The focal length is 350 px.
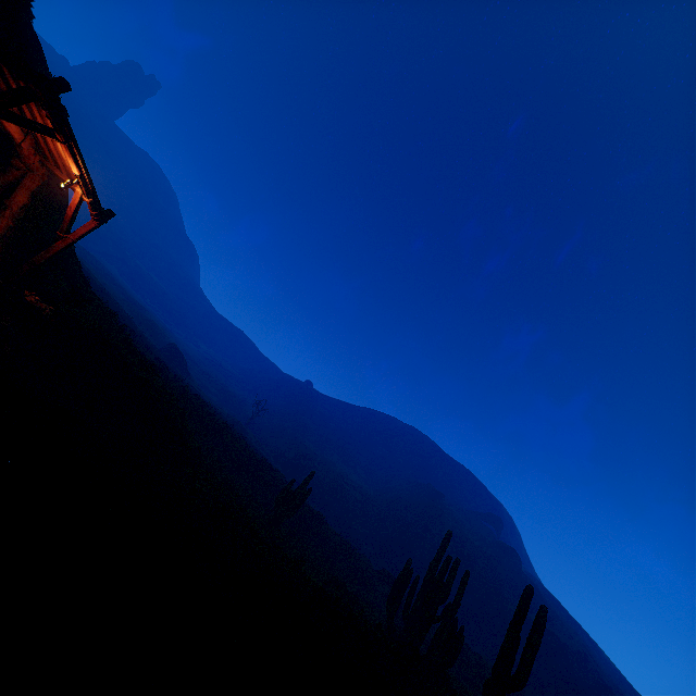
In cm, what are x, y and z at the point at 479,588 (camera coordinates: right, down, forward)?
(1672, 3074, 4441)

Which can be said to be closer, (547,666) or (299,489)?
(299,489)

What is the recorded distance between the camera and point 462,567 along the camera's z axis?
4700 cm

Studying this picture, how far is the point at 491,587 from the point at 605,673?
1539 cm

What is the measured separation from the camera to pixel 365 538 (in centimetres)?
4650

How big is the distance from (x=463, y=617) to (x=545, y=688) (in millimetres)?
8693

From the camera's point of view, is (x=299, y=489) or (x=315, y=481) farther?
(x=315, y=481)

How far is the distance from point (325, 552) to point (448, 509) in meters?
42.7

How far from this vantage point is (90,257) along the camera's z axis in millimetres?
68875

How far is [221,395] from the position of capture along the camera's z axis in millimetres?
70375

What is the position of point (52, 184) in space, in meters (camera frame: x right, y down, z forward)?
(-11.44, -6.34, 13.48)

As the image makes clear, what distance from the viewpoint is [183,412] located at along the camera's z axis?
17500mm

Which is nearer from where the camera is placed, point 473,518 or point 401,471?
point 473,518

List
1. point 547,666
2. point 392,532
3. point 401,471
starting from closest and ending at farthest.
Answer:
point 547,666, point 392,532, point 401,471

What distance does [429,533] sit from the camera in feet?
169

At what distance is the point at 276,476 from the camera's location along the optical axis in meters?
34.5

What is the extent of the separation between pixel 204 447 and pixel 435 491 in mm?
53975

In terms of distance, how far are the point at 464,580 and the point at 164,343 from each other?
61645 millimetres

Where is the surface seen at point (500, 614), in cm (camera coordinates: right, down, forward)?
(1767, 3088, 4025)

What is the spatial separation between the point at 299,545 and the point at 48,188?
24.6m

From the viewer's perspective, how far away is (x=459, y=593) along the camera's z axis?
14.2 metres

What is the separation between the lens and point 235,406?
7094cm

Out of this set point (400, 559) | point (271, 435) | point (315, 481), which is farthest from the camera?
point (271, 435)
